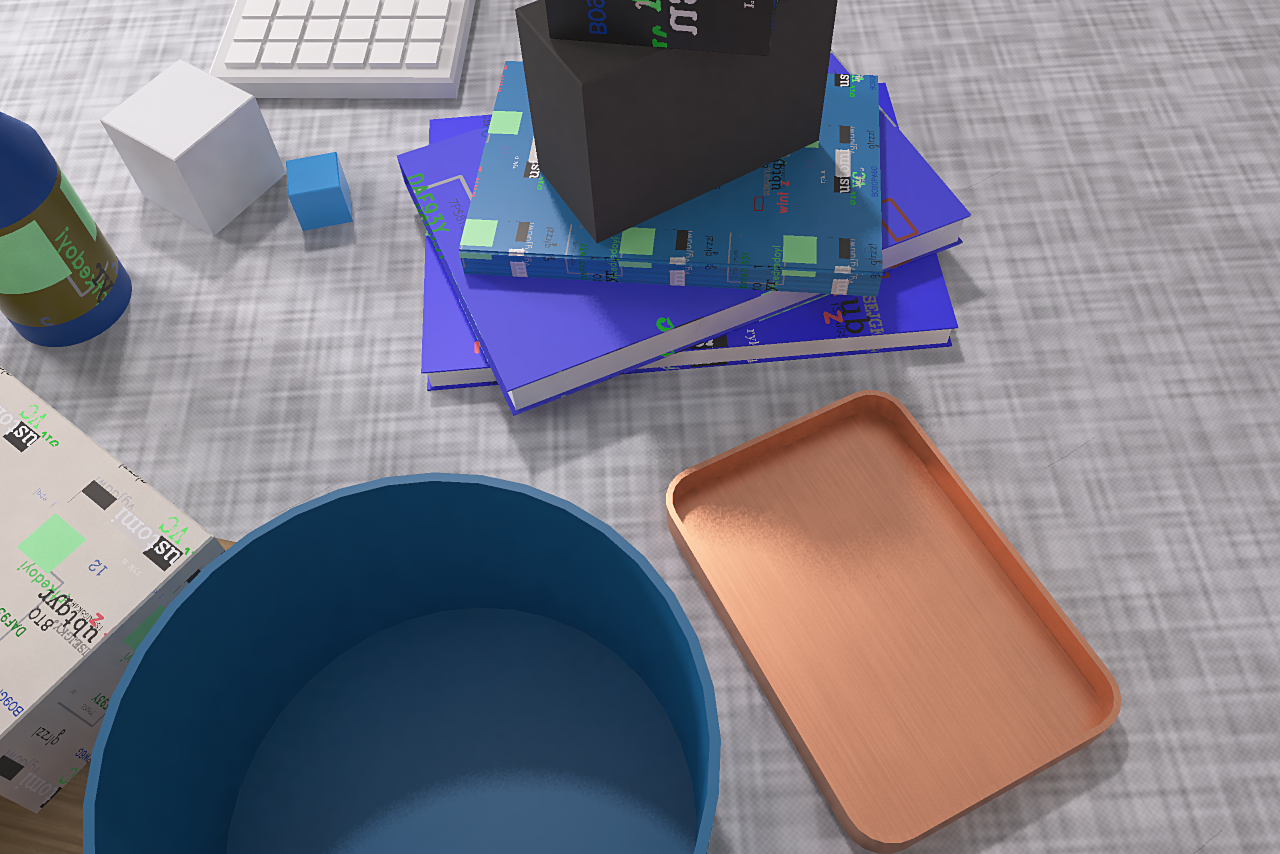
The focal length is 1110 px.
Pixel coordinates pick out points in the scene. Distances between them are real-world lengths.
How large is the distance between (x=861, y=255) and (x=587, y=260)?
11.2 cm

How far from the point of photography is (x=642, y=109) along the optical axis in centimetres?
41.5

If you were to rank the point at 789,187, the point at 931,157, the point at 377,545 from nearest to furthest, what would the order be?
the point at 377,545 → the point at 789,187 → the point at 931,157

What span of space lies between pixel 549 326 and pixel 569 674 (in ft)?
0.47

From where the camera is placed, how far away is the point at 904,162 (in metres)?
0.50

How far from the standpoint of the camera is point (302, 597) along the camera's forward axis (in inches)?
14.55

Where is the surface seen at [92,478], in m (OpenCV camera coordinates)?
(-0.198, 0.019, 0.402)

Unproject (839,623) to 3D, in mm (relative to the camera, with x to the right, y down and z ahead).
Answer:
(74, 73, 412)

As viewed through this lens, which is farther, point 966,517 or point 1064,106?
point 1064,106

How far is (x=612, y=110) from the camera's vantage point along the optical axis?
40.7 cm

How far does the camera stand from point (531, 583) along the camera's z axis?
0.39m

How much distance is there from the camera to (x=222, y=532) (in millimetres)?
445

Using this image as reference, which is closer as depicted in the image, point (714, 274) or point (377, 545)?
point (377, 545)

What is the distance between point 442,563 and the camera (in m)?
0.39

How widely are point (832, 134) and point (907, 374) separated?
4.40 inches

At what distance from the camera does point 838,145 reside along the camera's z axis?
1.595ft

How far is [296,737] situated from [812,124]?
1.052ft
